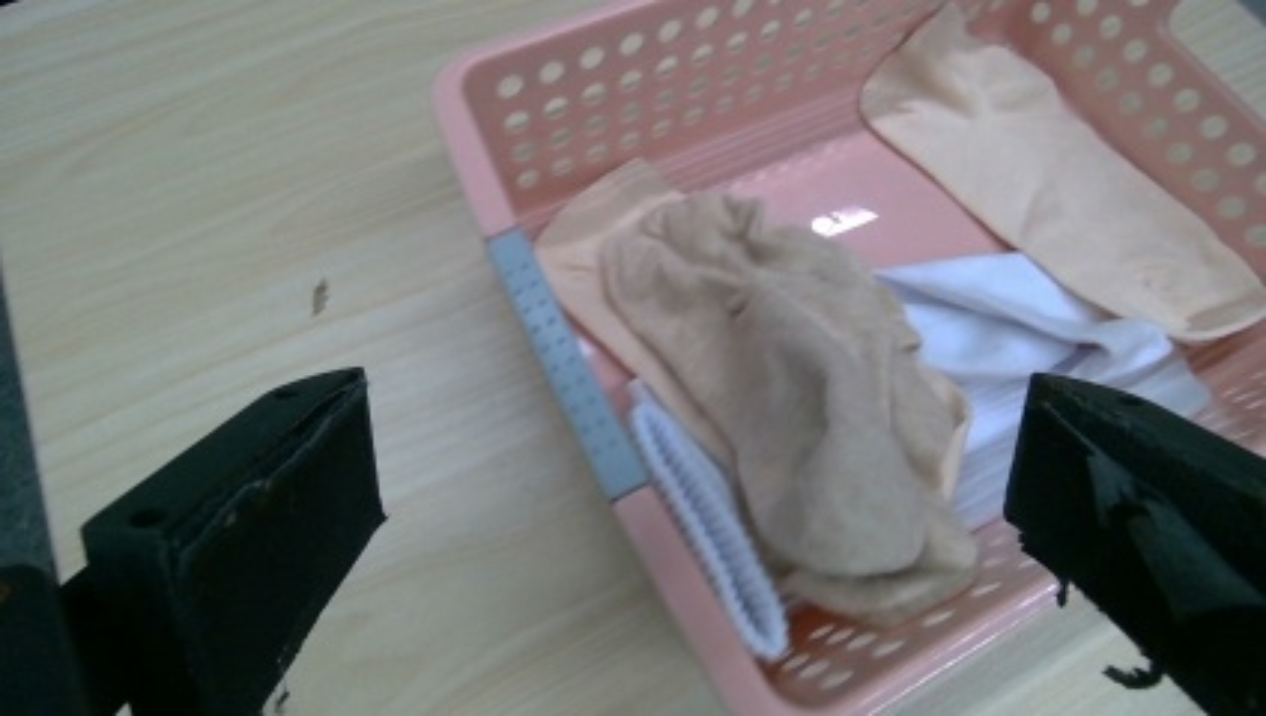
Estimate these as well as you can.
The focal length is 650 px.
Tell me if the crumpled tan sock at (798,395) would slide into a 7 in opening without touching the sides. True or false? true
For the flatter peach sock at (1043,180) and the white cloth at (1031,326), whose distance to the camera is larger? flatter peach sock
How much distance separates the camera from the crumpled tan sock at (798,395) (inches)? 8.0
